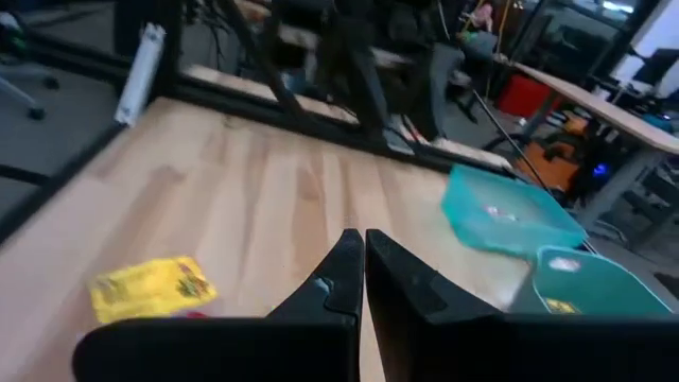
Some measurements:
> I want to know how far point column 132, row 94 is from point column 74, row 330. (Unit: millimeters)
~341 mm
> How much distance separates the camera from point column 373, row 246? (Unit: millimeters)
~91 mm
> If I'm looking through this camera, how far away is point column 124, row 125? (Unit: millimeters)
~457 mm
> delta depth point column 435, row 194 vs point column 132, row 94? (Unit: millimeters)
~118 mm
